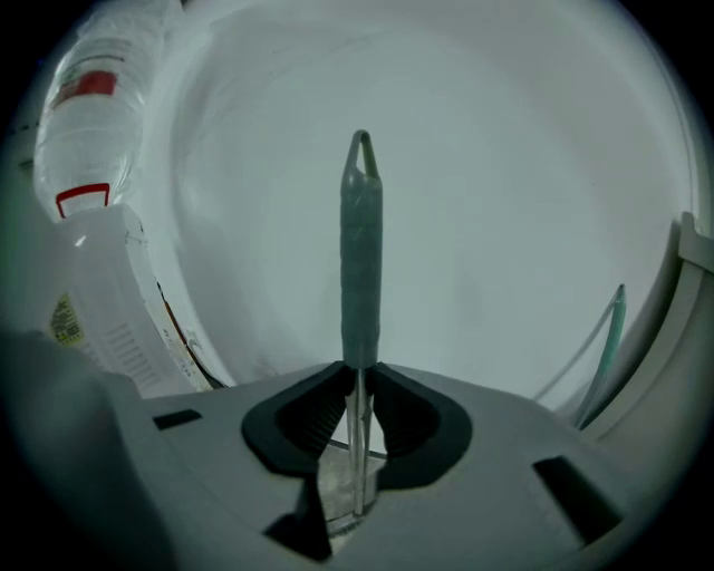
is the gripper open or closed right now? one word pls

Closed

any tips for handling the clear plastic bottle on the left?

Grip it gently around the body, since thin plastic can dent if squeezed hard.

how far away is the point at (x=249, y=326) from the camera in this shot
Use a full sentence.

From where the picture was taken, the point at (x=249, y=326) is about 30.1 centimetres away.

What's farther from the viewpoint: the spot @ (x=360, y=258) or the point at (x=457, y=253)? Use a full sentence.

Between the spot @ (x=360, y=258) and the point at (x=457, y=253), the greater distance from the camera belongs to the point at (x=457, y=253).

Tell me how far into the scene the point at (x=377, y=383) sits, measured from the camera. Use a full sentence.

From the look of it, the point at (x=377, y=383) is 9.1 centimetres from the camera.

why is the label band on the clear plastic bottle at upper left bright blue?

It isn't blue, the band on that bottle is red.

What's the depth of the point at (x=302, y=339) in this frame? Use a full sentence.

Seen from the camera, the point at (x=302, y=339) lies at a depth of 26.1 centimetres.

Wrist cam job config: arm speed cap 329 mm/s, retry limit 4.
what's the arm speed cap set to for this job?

329 mm/s

